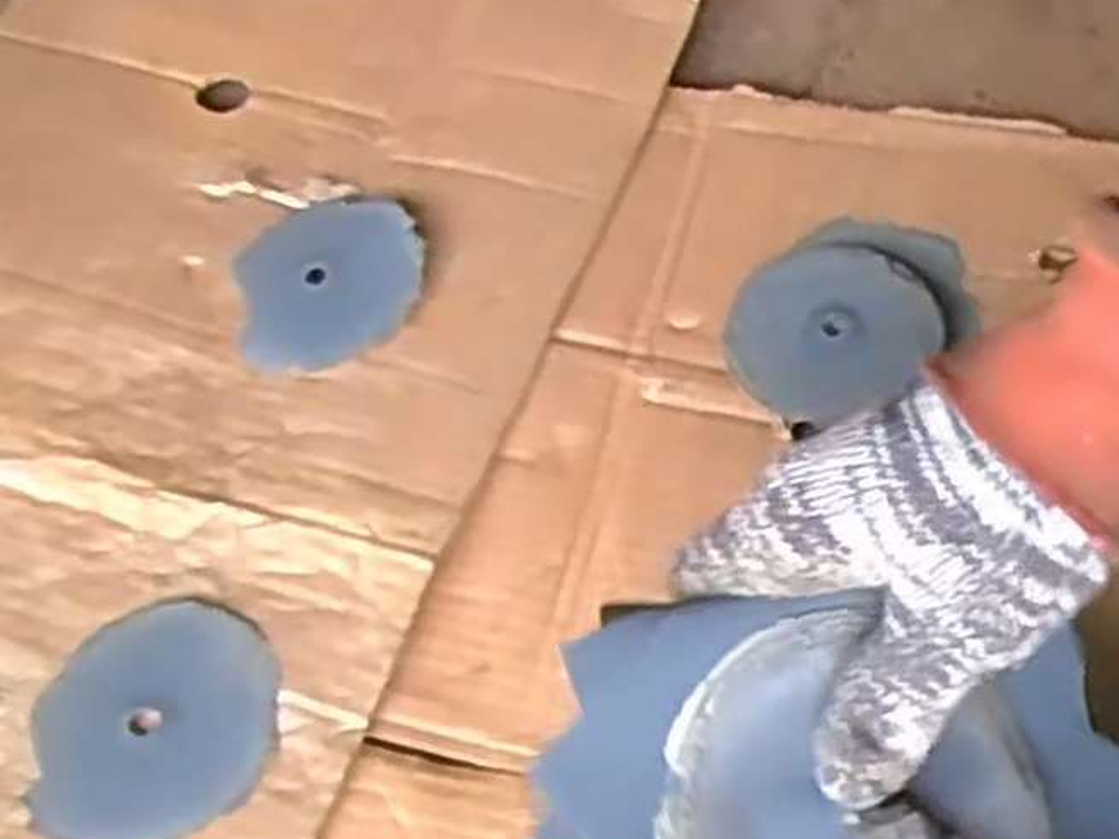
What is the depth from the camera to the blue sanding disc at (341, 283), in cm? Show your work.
Edges: (235, 282), (425, 282)
Real size across the view ~ 8.1 cm
Size in pixels = 425 - 235 = 190 px
Focal length ~ 1360 px
Depth = focal length * real size / size in pixels = 1360 * 8.1 / 190 = 58.0 cm
